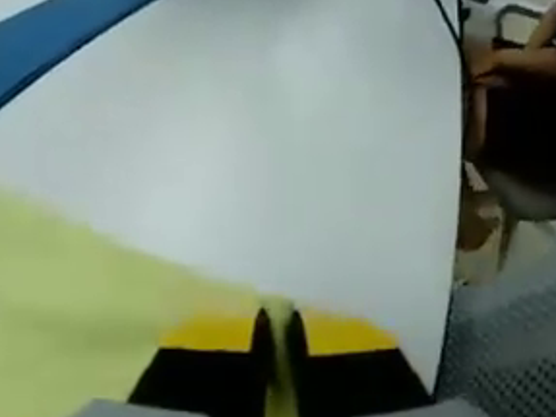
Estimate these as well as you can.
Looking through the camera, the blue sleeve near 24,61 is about 24.3 centimetres away.
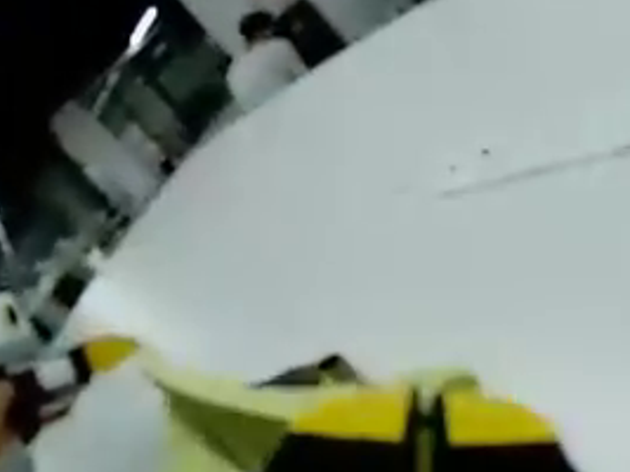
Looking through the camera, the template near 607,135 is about 30.1 centimetres away.
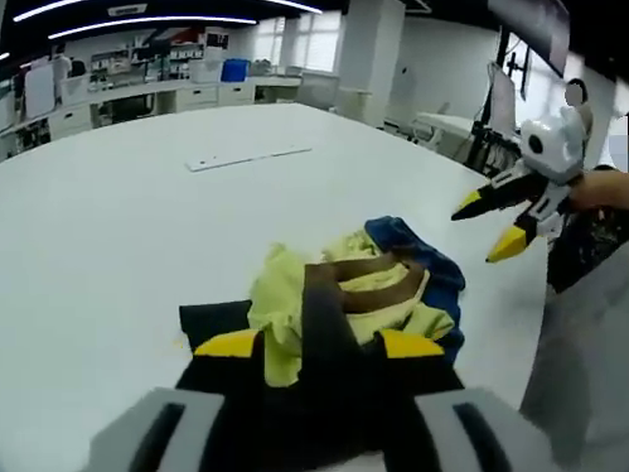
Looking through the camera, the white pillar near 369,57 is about 354.2 centimetres away.
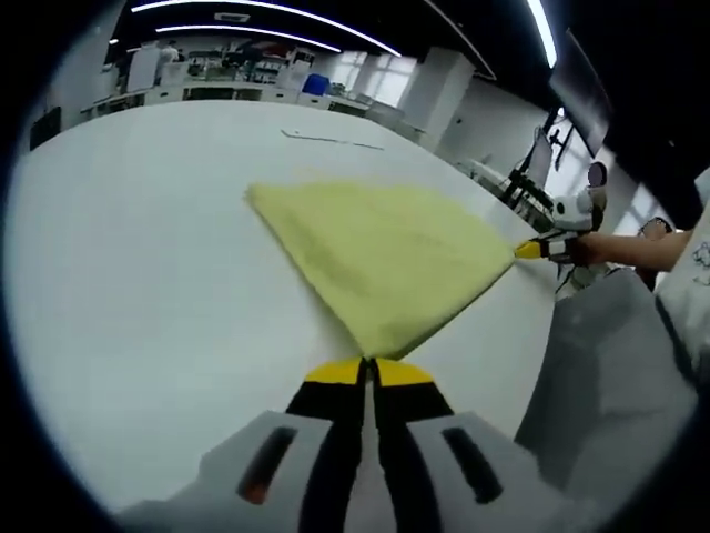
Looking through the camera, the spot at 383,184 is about 37.9 centimetres away.
